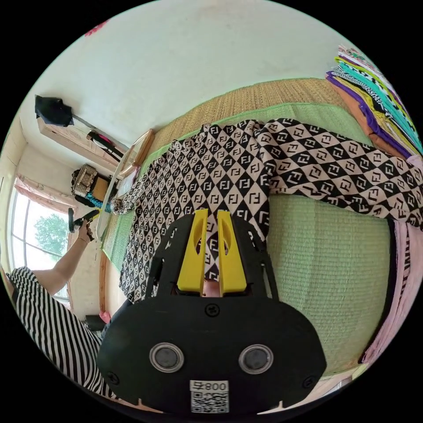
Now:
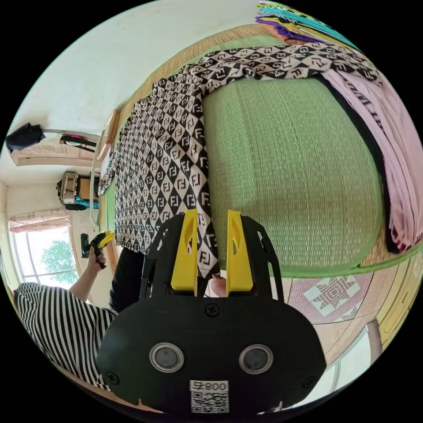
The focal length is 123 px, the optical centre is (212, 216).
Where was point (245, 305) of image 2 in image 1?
on the gripper
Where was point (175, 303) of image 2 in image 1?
on the gripper
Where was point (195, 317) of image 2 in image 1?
on the gripper
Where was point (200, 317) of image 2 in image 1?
on the gripper
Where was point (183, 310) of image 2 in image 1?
on the gripper
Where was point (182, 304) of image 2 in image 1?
on the gripper
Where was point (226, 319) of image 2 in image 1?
on the gripper
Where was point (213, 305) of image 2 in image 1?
on the gripper
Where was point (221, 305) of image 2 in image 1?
on the gripper
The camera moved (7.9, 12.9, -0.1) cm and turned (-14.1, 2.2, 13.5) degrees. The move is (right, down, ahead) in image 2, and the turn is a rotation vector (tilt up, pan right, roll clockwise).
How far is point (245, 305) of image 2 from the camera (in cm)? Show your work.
Match in image 1: it moves with the camera, so can't triangulate
Estimated depth ≈ 4.6 cm
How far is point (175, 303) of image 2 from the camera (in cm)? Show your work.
Match in image 1: it moves with the camera, so can't triangulate
Estimated depth ≈ 4.7 cm
